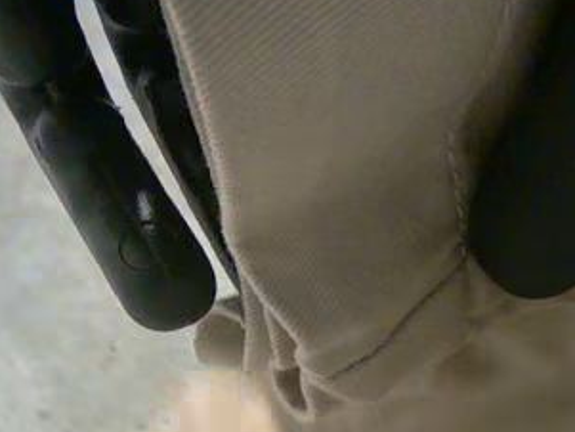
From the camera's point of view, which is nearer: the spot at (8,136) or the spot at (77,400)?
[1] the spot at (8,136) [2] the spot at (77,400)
[2] the spot at (77,400)
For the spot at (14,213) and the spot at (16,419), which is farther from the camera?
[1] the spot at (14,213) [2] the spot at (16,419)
[1] the spot at (14,213)
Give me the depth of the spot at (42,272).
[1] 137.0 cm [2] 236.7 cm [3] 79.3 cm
[3] 79.3 cm
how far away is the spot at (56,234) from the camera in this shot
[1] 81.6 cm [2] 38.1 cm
[1] 81.6 cm
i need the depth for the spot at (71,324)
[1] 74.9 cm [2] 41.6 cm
[1] 74.9 cm
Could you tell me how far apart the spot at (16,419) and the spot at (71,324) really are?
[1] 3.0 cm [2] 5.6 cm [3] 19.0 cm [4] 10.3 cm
[4] 10.3 cm
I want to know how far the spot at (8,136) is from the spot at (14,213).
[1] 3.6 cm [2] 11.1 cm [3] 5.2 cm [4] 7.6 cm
[2] 11.1 cm
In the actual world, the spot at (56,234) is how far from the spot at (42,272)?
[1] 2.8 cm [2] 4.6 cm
[2] 4.6 cm
